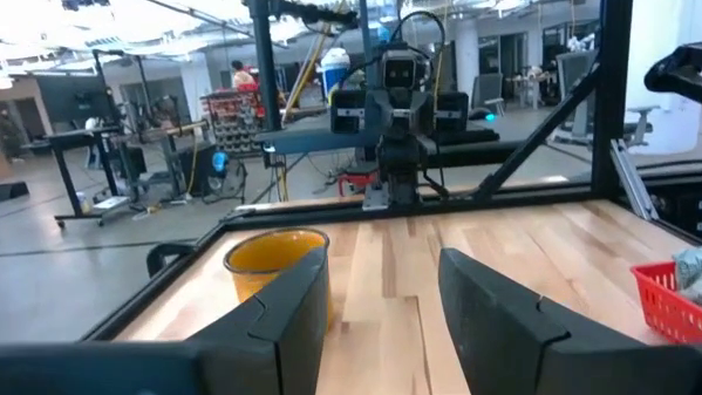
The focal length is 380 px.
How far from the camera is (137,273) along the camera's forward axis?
99.24 inches

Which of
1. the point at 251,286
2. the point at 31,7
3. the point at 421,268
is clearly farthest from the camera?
the point at 31,7

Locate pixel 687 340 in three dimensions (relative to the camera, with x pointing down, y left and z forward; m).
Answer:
(0.118, -0.277, 0.310)

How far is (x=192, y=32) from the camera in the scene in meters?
3.807

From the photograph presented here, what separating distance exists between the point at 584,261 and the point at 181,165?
392.0 cm

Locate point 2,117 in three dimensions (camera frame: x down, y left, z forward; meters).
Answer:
(-0.863, 3.771, 4.060)

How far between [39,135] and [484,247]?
5.176 meters

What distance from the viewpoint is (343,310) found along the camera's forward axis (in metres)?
0.442

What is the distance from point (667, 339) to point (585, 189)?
415mm

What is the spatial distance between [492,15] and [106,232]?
4.209 metres

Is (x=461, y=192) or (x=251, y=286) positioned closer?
(x=251, y=286)

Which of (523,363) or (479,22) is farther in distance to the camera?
(479,22)

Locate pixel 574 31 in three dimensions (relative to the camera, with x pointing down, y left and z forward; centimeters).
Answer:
(-162.6, -218.7, 367.9)

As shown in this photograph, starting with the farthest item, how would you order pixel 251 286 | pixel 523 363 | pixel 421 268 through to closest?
1. pixel 421 268
2. pixel 251 286
3. pixel 523 363

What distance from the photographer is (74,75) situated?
12.023 feet

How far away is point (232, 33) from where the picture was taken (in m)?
3.881

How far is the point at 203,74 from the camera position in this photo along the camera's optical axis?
4.038 m

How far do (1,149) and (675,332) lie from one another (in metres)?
5.569

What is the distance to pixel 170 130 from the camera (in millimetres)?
3773

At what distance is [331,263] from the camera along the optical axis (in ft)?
1.861

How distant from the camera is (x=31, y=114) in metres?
4.084

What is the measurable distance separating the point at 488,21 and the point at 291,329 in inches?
170.85

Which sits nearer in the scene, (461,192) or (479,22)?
(461,192)
